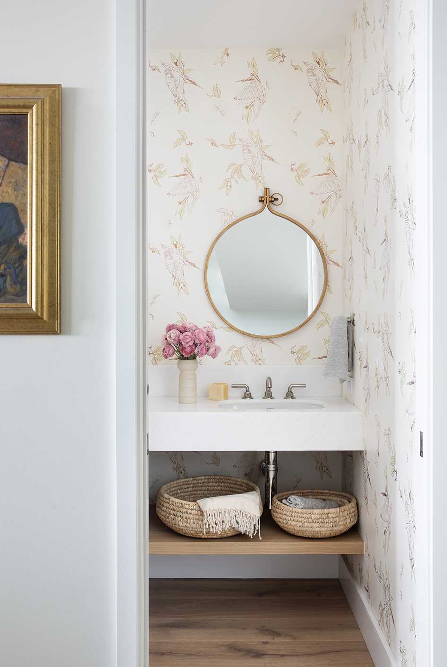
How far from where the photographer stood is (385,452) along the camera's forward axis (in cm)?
203

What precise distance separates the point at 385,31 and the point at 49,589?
2.11 metres

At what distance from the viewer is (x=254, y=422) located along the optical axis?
94.4 inches

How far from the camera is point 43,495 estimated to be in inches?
56.6

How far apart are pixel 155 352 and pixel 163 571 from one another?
1123 mm

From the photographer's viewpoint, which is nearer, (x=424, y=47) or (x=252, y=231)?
(x=424, y=47)

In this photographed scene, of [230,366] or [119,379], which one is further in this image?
[230,366]

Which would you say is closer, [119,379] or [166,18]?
[119,379]

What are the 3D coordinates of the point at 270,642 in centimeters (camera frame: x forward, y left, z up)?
(226, -19, -125)

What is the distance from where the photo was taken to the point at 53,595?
143cm

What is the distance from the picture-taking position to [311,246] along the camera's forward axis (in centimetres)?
292

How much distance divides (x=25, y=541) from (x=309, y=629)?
1.46 metres

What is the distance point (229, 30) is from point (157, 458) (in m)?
2.18

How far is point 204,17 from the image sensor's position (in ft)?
8.58

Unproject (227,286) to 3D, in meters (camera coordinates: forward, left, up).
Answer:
(2.95, -0.02, 0.25)

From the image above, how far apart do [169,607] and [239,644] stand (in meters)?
0.44

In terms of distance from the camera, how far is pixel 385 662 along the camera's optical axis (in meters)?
1.95

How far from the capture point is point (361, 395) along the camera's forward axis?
2.47 meters

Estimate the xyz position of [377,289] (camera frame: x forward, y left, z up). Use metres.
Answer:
(2.14, -0.59, 0.17)

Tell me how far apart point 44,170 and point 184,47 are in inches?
74.0

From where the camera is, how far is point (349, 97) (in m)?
2.76
